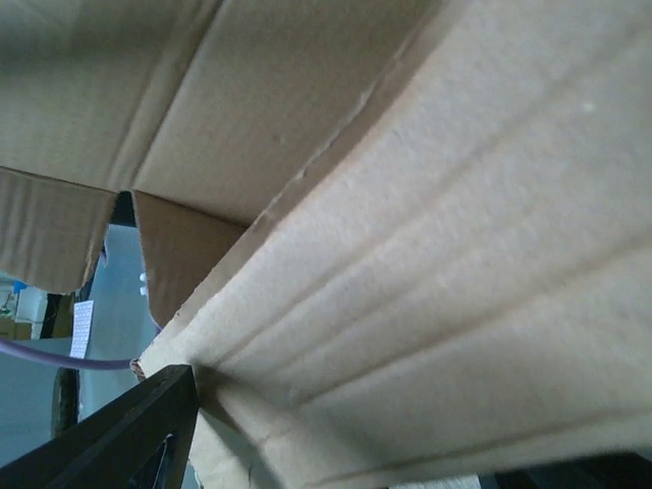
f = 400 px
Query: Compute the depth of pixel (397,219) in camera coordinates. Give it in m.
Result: 0.069 m
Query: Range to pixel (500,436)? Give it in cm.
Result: 6.6 cm
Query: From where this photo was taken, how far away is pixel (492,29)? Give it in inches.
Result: 2.2 in
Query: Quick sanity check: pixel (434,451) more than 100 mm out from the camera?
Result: no
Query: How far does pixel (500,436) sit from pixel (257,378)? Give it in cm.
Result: 5.4 cm
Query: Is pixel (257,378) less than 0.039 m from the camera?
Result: no
